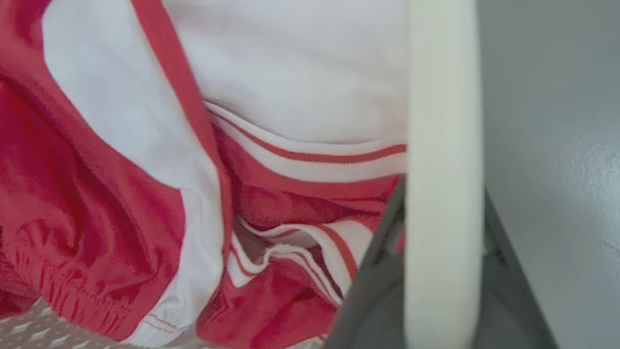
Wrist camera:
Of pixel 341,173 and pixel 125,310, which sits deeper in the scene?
pixel 125,310
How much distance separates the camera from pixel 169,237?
~22.7 cm
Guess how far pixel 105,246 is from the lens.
~22.7 cm
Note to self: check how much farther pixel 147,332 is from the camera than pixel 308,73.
~5.5 cm
